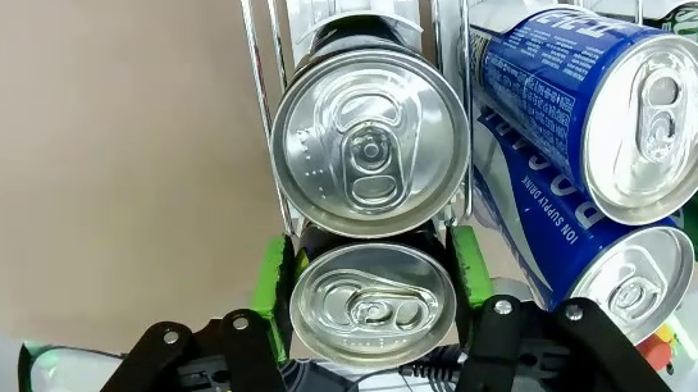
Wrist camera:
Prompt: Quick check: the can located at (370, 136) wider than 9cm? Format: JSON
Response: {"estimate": false}

